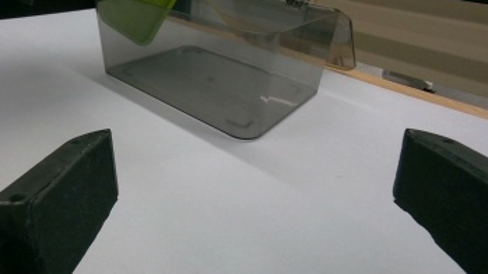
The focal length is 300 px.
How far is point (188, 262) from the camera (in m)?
0.17
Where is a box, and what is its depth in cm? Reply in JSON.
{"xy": [225, 55], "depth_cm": 24.5}
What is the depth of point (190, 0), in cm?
44.3
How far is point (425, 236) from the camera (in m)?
0.20
